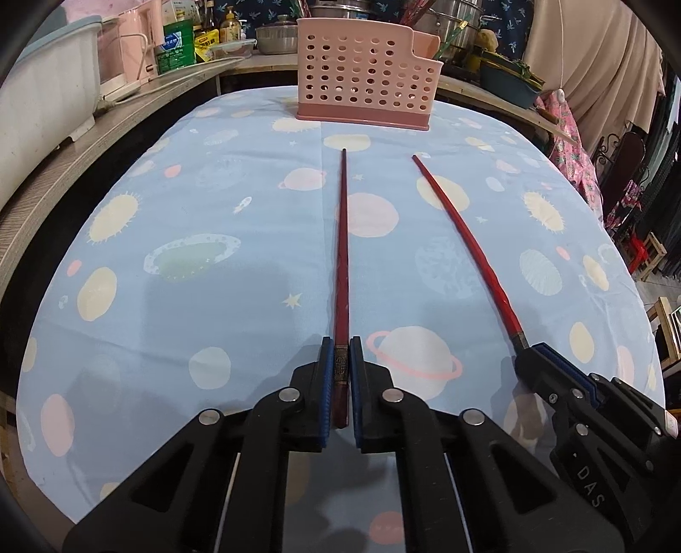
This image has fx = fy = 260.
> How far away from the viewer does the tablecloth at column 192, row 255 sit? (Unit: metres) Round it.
It's 0.16 m away.
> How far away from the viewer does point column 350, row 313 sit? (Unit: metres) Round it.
It's 0.14 m away.
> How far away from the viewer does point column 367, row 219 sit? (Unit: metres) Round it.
It's 0.19 m away.
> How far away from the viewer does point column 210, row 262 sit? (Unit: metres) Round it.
It's 0.15 m away.
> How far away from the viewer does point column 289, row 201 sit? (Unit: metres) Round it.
It's 0.19 m away.
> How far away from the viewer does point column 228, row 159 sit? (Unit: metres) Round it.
It's 0.23 m away.
